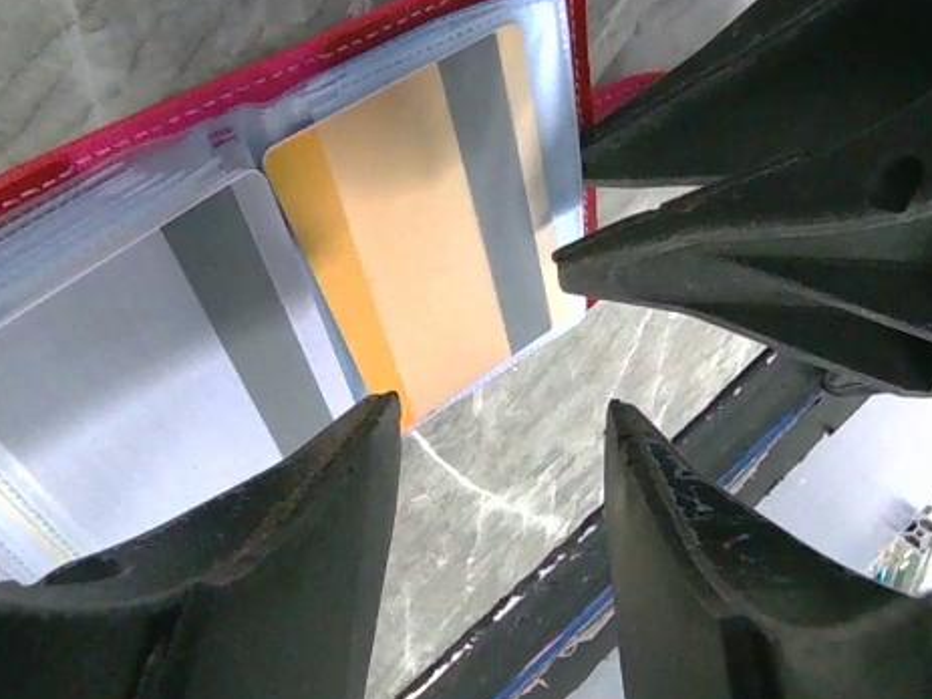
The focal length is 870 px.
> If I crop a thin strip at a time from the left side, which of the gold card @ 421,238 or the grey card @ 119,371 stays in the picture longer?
the gold card
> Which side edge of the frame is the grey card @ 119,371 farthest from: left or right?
right
